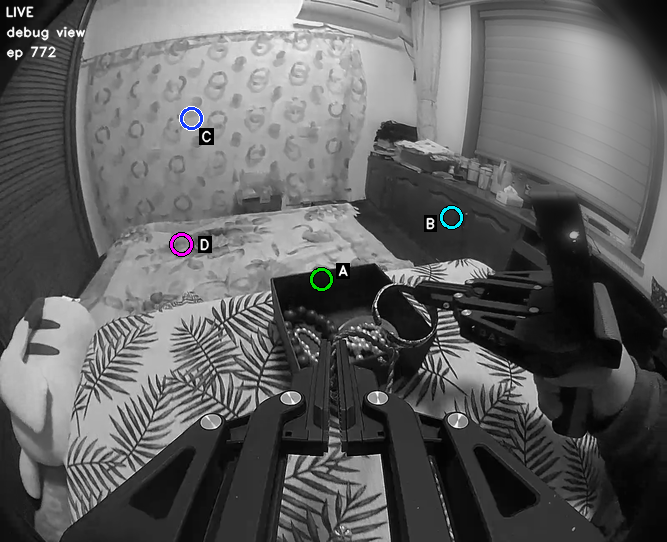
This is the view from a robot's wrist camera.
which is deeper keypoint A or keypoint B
keypoint B

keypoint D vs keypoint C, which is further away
keypoint C

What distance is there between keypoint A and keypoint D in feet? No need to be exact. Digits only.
3

